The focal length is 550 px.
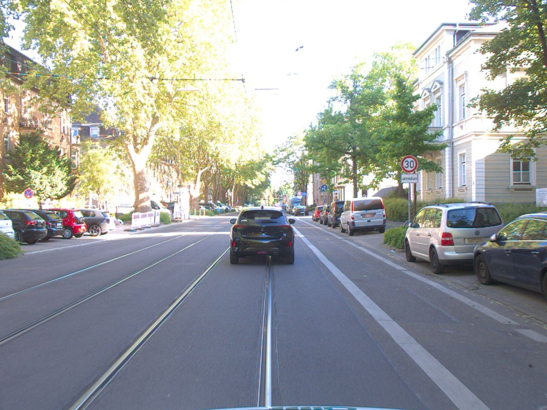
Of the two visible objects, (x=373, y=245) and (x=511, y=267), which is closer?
(x=511, y=267)

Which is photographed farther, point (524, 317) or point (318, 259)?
point (318, 259)

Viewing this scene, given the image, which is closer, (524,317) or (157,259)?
(524,317)

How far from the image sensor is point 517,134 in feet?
96.0

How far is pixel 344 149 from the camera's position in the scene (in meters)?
33.5

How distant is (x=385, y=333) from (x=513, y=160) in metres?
25.7

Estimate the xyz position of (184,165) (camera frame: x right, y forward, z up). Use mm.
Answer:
(-12409, 77441, 5319)

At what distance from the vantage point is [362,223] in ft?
93.0

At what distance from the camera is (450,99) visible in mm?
33073

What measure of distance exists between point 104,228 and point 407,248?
20001 millimetres

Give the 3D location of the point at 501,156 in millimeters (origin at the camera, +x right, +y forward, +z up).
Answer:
(12187, 29314, 2474)

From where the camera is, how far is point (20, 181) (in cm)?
4510

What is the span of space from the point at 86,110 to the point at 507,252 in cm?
3715

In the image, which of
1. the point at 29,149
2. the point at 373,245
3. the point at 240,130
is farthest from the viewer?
the point at 240,130

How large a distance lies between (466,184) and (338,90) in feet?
30.8

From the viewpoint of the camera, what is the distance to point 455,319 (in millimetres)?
7902

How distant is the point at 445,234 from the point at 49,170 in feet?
132

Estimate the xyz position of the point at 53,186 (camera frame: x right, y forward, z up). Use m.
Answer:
(-18.25, 46.22, 1.49)

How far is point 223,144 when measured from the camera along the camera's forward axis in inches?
3004

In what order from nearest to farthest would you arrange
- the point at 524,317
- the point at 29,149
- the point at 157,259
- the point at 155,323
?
the point at 155,323, the point at 524,317, the point at 157,259, the point at 29,149

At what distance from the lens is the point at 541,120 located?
24.8 meters

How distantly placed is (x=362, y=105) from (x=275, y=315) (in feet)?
96.6

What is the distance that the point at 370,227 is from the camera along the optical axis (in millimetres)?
28357
